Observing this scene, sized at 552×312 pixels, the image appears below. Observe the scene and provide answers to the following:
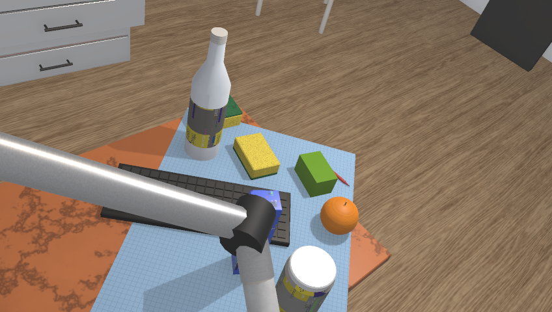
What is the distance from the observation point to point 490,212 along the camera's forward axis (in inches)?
79.87

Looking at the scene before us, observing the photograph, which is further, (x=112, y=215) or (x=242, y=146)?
(x=242, y=146)

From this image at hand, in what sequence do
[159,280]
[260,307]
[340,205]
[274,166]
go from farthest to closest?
[274,166] → [340,205] → [159,280] → [260,307]

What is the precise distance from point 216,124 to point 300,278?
14.80 inches

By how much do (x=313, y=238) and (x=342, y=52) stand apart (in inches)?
74.08

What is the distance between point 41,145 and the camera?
0.48m

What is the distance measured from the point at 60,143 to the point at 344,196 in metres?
1.20

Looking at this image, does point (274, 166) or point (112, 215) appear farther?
point (274, 166)

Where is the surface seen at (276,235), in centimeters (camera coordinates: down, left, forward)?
(15.5, -0.2, 92.3)

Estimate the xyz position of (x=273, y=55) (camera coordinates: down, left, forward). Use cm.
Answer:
(-52.7, 1.5, 248.7)

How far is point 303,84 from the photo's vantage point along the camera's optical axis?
7.764ft

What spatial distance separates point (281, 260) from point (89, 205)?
0.38m

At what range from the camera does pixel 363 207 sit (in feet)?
6.19

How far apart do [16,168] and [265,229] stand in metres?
0.30

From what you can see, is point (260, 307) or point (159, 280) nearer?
point (260, 307)

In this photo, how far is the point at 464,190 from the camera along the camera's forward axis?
2090 millimetres

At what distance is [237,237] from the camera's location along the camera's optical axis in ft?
1.98

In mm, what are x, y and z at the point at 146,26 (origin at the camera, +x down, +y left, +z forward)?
(-661, 661, 2417)

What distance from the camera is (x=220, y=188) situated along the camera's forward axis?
0.97 m

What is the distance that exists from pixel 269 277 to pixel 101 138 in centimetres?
141.3

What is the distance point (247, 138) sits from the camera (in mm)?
1063

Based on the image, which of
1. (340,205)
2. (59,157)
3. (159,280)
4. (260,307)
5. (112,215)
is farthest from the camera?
(340,205)

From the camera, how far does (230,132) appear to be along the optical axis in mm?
1115
